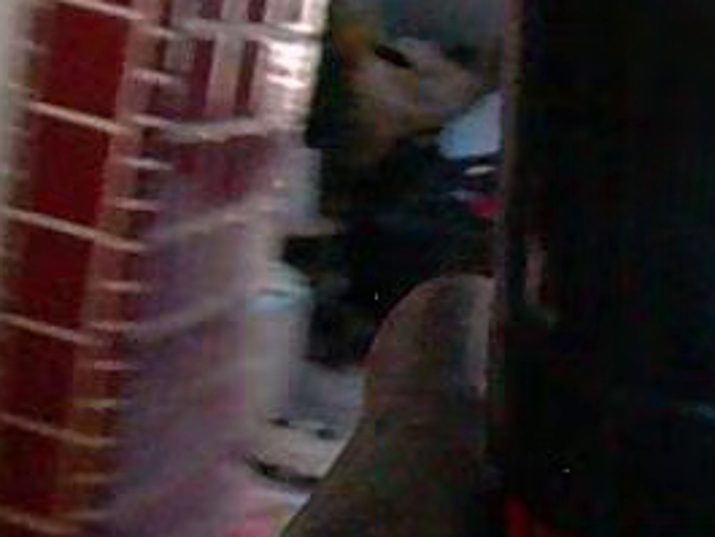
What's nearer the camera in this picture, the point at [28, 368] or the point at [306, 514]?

The point at [306, 514].

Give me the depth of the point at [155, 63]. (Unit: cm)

47.4 cm.

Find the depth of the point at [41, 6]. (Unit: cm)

49.0 cm.

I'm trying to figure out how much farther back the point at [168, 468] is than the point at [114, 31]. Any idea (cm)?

13.0 cm.

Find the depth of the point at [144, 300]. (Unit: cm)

52.1 cm.

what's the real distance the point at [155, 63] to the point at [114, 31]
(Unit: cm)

2.1 cm.

